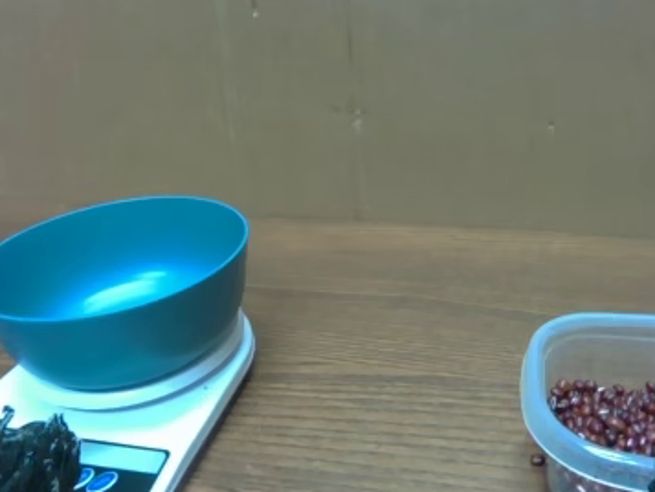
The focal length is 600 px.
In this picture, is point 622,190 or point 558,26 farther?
point 622,190

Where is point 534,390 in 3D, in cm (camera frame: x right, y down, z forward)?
(9.9, 6.8, 27.7)

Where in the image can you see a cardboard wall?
[527, 59]

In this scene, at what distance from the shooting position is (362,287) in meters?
0.523

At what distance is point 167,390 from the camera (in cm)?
36.1

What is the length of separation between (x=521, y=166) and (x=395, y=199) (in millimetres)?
135

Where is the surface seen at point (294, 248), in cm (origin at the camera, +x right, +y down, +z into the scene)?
(-3.2, 0.3, 60.4)

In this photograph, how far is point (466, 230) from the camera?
0.615 m

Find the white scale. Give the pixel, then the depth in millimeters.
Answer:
(188, 397), 369 millimeters

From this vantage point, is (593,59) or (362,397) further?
(593,59)

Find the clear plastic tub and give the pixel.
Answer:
(597, 351)

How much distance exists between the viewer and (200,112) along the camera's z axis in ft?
2.164

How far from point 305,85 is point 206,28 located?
117mm

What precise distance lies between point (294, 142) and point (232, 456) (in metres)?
0.367

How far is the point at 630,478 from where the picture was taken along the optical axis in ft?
0.757

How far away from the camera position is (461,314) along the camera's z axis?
1.544 feet

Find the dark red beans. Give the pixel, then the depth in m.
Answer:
(632, 415), 0.296 m

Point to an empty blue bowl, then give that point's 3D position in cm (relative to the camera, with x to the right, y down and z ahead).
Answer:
(107,285), at (-16.1, 2.9, 45.4)

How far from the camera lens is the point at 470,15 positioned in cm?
53.1

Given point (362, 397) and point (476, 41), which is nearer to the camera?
point (362, 397)

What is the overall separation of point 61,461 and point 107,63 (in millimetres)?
655

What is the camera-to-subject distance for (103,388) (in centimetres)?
35.0
